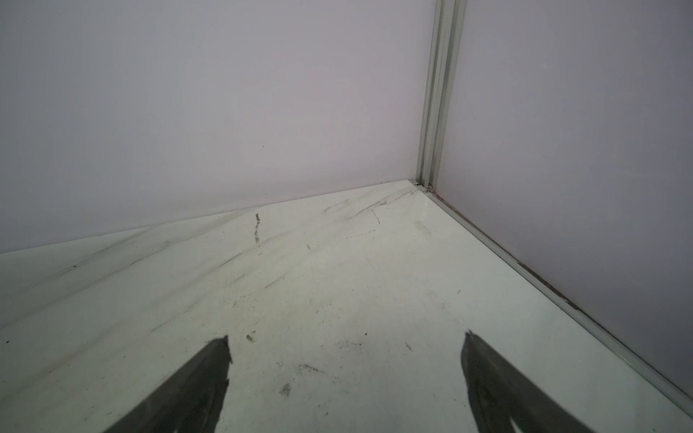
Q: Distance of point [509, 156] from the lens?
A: 32.9 centimeters
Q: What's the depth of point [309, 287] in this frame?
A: 26.0 centimeters
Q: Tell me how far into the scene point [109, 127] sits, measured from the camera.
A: 32.0 centimeters
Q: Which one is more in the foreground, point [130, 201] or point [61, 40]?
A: Point [61, 40]
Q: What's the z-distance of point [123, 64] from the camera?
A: 29.6 centimeters
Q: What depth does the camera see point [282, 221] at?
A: 36.4 centimeters
